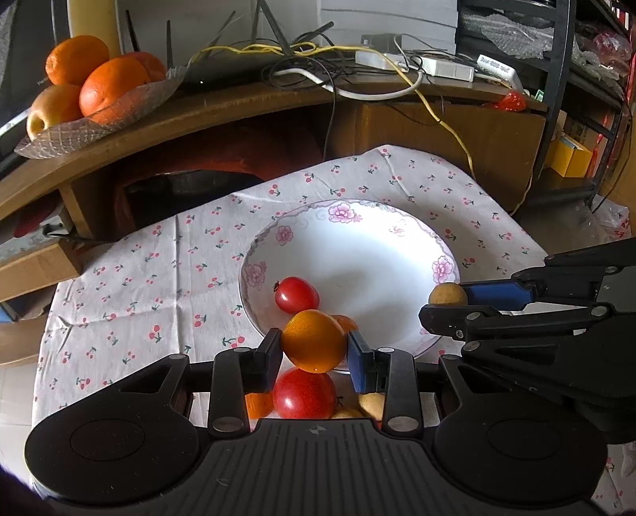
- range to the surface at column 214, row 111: 278 millimetres.
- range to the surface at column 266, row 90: 305 millimetres.
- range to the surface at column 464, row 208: 338 millimetres.
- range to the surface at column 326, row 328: 142 millimetres.
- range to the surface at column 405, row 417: 63 millimetres.
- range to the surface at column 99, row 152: 239 millimetres.
